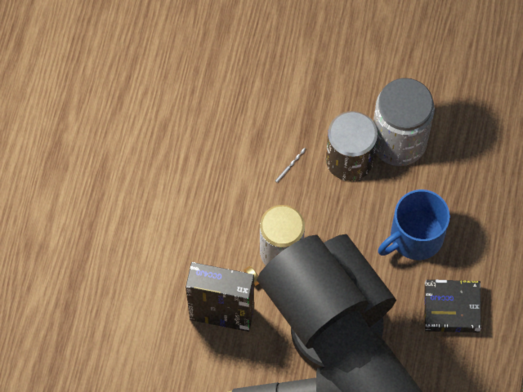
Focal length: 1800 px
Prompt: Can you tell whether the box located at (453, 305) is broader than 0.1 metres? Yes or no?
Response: no

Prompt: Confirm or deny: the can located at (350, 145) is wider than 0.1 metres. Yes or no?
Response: no

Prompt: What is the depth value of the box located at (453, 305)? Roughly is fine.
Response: 2.7 metres

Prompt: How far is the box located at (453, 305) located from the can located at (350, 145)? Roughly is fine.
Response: 0.3 metres

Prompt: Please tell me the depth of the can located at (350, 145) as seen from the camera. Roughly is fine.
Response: 2.7 metres

